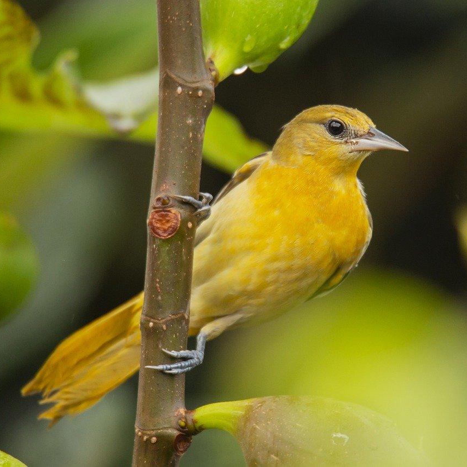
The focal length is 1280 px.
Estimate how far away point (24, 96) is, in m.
0.458
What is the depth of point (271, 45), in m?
0.351
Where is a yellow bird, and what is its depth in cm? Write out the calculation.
Location: (243, 254)
Edges: (41, 416), (386, 136)
Apparent size = sqrt((386 - 41)^2 + (416 - 136)^2) = 444 px
Physical size: about 17.7 cm
Distance from the camera = focal length * physical size / apparent size = 1280 * 17.7 / 444 = 51.0 cm
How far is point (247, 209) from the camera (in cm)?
51.3
